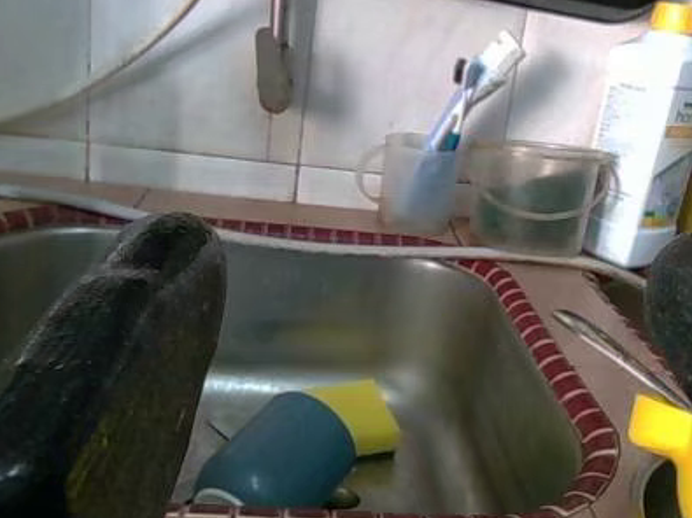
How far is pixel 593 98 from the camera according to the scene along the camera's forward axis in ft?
2.171

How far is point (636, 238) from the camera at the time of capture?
60.7cm

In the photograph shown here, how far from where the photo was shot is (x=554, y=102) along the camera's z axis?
0.662m

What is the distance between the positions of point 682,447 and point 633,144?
391 mm

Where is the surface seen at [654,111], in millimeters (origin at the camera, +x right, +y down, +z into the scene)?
(261, -126, 572)

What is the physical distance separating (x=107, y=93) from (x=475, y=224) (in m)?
0.352

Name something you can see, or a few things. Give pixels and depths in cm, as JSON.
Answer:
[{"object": "blue cup", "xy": [277, 450], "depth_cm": 48.9}]

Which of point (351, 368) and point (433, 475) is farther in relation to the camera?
point (351, 368)

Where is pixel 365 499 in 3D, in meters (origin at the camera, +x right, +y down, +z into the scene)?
(0.015, 0.182, 0.549)

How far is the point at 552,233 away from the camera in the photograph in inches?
22.97

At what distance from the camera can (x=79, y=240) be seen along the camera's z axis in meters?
0.590

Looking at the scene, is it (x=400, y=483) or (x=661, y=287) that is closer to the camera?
(x=661, y=287)

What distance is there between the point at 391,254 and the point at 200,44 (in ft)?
0.838

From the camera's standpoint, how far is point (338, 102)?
2.142 ft

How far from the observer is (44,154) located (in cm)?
65.7

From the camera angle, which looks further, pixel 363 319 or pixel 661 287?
pixel 363 319

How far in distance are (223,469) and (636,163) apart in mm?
414

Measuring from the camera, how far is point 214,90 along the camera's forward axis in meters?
0.643
